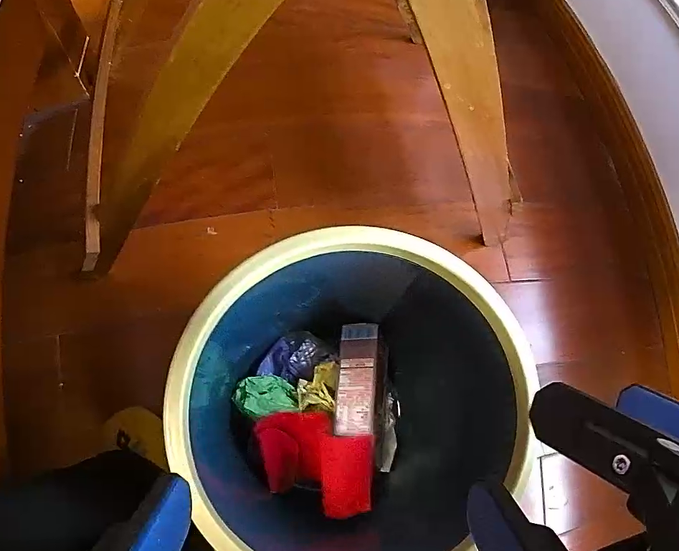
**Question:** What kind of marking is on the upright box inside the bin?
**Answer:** Small printed text

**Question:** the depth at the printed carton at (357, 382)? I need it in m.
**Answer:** 0.392 m

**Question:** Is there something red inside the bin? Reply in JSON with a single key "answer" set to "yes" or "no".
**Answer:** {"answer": "yes"}

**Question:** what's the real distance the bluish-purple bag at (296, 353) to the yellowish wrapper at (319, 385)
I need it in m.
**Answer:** 0.044 m

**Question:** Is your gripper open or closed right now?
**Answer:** My gripper is open.

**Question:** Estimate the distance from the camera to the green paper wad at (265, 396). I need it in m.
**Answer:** 0.401 m

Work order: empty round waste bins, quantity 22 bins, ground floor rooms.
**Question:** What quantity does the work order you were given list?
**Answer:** 22 bins

